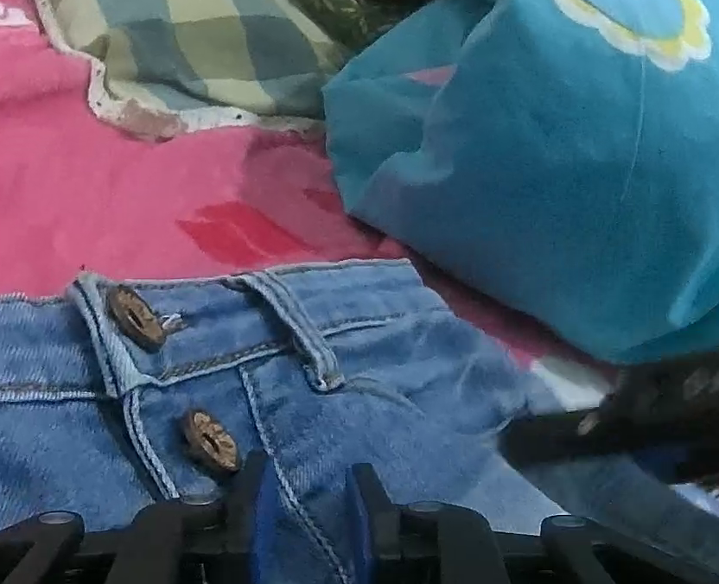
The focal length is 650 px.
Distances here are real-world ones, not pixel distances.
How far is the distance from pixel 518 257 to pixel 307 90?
0.219 m

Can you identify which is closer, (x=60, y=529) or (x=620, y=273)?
(x=60, y=529)

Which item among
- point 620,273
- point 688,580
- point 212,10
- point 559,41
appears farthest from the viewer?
point 212,10

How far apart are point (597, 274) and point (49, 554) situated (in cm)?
27.6

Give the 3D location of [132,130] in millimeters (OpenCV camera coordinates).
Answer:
(-112, -82, 301)

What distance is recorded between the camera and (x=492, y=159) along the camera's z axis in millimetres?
274

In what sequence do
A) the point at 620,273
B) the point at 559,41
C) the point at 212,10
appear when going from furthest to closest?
the point at 212,10
the point at 620,273
the point at 559,41

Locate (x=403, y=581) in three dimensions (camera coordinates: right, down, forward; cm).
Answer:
(0.7, 4.4, 9.2)

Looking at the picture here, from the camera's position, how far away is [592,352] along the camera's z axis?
0.336 meters

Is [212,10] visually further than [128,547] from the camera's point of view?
Yes

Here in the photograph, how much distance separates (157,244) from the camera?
0.232 m

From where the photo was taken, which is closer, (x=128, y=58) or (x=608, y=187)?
(x=608, y=187)

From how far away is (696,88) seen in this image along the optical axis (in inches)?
9.77

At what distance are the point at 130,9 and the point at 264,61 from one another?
0.338 feet

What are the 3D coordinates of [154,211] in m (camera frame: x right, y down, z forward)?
(-0.083, -0.034, 0.253)

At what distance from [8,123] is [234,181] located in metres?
0.118

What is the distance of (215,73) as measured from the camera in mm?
394

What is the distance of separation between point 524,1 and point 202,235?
0.536 feet

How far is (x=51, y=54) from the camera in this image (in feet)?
1.001

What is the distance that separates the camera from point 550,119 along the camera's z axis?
0.838 feet

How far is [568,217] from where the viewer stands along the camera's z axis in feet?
0.922

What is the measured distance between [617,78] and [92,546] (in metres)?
0.253

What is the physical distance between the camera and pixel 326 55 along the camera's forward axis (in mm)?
472
